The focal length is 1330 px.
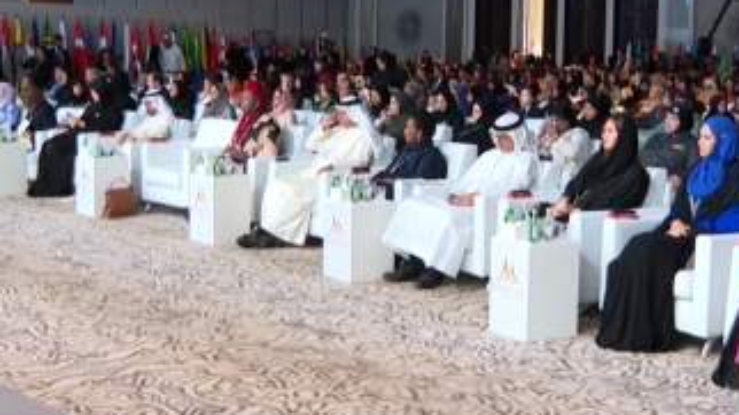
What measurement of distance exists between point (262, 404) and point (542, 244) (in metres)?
1.88

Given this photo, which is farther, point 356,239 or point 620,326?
point 356,239

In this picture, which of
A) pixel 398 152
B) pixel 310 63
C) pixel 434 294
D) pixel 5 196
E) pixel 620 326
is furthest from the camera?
pixel 310 63

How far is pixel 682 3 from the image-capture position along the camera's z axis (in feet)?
68.1

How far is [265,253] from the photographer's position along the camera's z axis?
9.23m

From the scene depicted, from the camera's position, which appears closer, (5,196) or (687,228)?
(687,228)

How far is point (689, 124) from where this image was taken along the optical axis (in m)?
8.60

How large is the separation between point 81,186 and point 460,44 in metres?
14.1

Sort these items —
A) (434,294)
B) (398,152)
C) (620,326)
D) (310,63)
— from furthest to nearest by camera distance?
1. (310,63)
2. (398,152)
3. (434,294)
4. (620,326)

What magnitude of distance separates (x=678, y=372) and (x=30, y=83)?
30.2ft

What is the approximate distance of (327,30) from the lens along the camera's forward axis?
26069mm

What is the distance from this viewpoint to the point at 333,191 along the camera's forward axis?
8481 mm

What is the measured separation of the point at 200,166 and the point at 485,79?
682 cm

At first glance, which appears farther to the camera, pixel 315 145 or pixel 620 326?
pixel 315 145

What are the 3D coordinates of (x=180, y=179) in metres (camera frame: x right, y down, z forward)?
(-1.53, -0.22, 10.88)

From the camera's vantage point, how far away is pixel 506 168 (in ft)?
28.1

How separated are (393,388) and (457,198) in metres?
2.52

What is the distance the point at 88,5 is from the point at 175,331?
16.8 metres

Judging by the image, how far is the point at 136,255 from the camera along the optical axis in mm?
9062

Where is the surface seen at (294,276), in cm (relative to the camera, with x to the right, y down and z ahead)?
(-46, 43, 838)

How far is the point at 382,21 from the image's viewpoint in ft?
85.0

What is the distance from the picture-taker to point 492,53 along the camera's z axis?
912 inches

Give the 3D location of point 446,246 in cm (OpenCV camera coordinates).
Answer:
(45, 23, 785)
